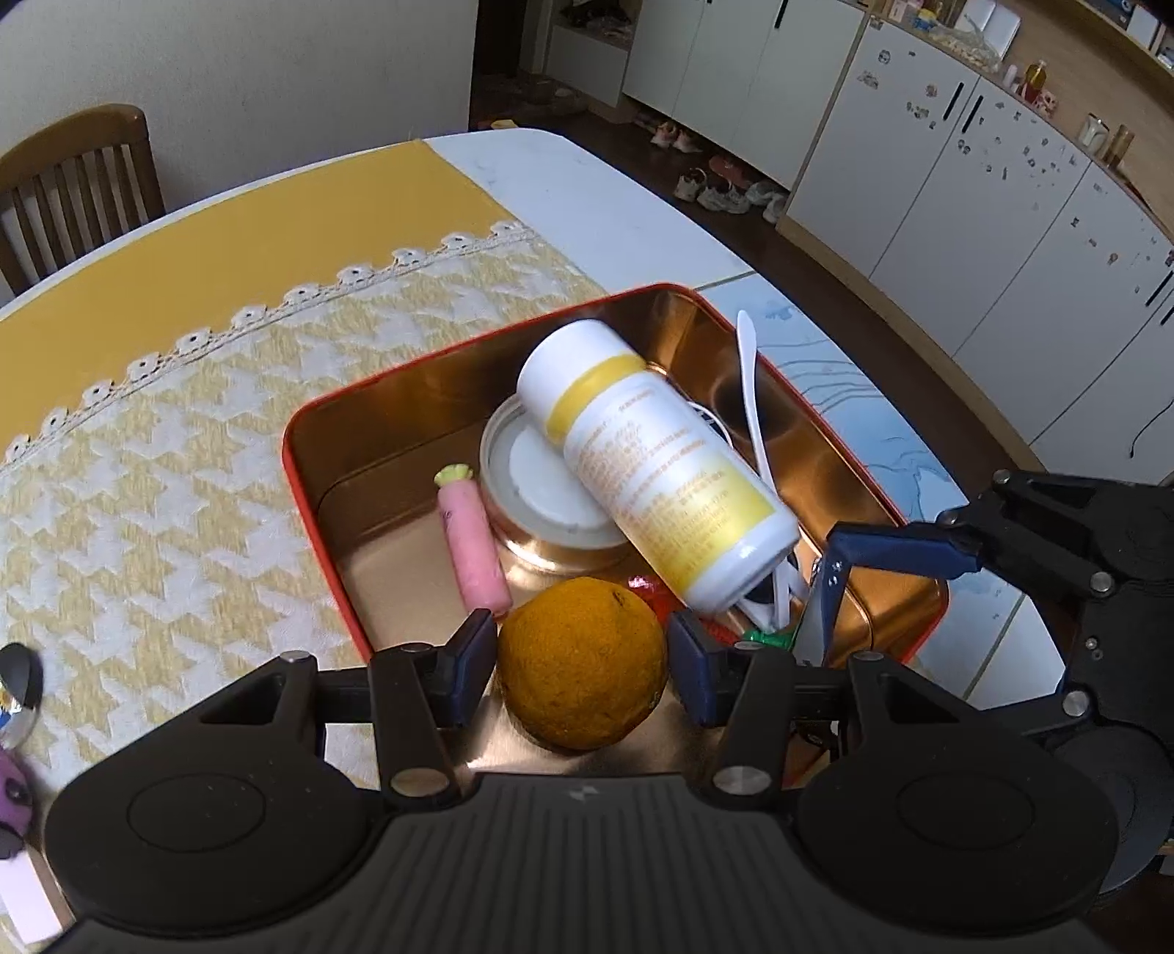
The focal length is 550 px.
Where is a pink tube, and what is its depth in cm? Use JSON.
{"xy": [473, 551], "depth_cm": 19.3}
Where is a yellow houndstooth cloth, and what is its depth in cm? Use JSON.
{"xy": [147, 470], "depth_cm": 20.7}
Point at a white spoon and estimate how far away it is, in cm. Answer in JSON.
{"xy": [748, 376], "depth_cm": 19.4}
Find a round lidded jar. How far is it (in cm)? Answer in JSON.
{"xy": [535, 487], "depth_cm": 20.4}
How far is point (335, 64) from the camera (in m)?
0.746
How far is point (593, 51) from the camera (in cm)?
199.3
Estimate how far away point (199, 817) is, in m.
0.044
